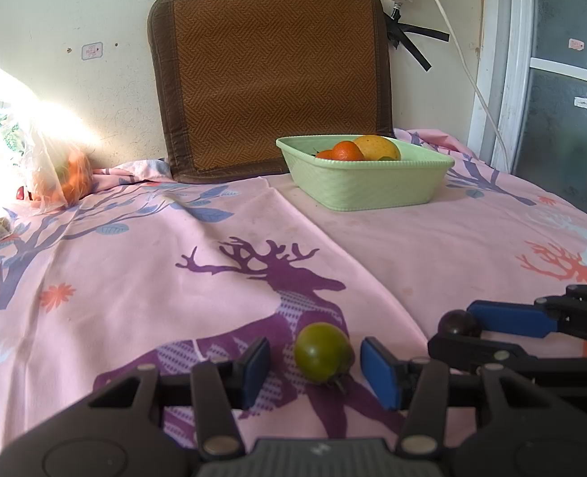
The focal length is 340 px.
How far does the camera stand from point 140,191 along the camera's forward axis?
414 millimetres

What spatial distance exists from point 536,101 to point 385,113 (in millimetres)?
332

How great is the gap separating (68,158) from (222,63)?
0.877ft

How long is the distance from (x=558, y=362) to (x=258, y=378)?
120mm

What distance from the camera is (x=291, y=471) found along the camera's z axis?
0.049 metres

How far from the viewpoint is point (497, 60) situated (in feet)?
1.830

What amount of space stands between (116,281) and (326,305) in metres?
0.151

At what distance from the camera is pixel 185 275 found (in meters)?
0.224

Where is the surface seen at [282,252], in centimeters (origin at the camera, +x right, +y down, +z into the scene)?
(-0.8, 1.0, 25.4)

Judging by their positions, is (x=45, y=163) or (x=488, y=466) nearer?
(x=488, y=466)

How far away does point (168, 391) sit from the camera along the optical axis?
0.088 meters

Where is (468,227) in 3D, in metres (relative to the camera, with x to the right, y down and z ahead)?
(0.172, -0.014, 0.300)

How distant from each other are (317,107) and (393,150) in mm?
211

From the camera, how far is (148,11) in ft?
1.238

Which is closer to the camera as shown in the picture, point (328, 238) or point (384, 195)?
point (328, 238)

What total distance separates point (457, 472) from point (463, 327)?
0.128 meters

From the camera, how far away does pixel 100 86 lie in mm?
406

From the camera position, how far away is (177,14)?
0.387m

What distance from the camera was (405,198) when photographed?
33.9cm

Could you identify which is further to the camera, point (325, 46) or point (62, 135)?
point (325, 46)

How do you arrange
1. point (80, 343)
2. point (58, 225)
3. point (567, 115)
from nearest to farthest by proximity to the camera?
point (80, 343) → point (58, 225) → point (567, 115)

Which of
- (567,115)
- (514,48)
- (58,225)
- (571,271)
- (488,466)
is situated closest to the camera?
(488,466)

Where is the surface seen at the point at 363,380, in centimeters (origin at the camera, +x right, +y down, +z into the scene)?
(3.3, 6.8, 14.8)
